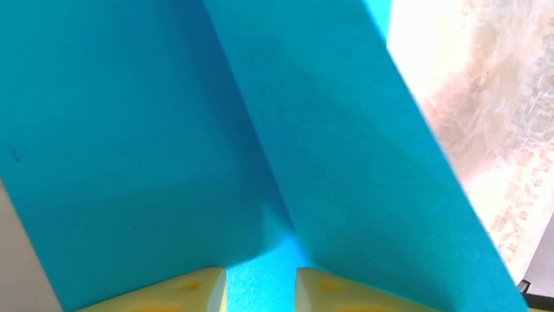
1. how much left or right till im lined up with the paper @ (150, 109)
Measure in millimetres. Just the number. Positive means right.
-20
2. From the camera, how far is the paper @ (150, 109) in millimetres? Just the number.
66
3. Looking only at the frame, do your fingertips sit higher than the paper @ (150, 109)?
no
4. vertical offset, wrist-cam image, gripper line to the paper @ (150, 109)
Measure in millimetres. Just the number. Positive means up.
49
